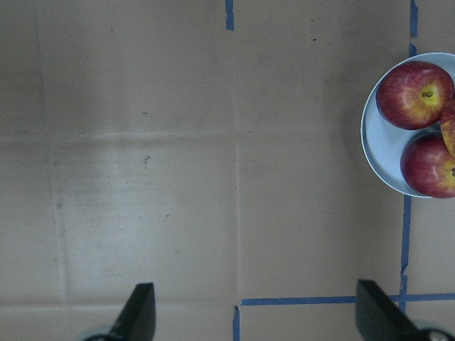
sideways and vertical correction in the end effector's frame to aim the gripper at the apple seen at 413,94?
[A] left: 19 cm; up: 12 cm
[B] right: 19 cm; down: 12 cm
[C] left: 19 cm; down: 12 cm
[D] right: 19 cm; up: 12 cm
[D]
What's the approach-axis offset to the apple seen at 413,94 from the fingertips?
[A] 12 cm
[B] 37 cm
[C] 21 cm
[C]
